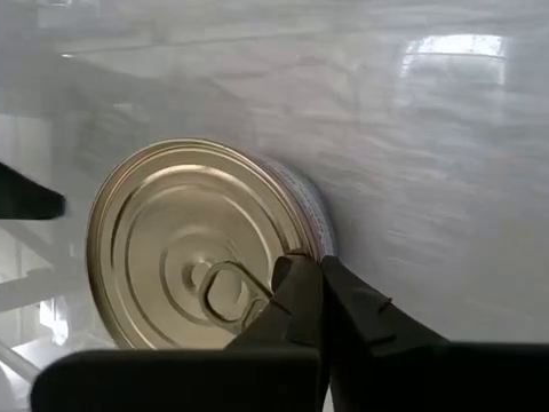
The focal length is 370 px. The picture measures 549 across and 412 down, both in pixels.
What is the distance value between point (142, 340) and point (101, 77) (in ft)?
0.523

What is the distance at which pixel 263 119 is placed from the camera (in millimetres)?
161

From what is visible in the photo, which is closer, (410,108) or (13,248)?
(410,108)

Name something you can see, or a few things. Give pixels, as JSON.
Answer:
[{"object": "pull ring", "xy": [223, 291]}]

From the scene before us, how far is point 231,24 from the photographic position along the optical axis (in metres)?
0.165

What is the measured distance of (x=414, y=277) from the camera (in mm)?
133

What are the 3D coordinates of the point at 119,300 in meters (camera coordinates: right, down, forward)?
(-0.057, 0.035, 0.137)

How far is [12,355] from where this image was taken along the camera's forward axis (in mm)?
319

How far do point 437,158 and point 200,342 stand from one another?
10.3cm

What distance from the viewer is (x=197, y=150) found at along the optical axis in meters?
0.119

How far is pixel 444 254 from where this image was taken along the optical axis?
0.417 ft

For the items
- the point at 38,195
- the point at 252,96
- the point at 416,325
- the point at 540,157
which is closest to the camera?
the point at 416,325

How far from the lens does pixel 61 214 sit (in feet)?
0.654

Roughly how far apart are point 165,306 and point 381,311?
0.288 feet

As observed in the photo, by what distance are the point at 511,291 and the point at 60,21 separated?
11.09 inches

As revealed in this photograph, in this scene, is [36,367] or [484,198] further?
[36,367]

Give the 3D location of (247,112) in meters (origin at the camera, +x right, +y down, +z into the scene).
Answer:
(-0.012, -0.042, 0.165)

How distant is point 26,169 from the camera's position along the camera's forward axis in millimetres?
273
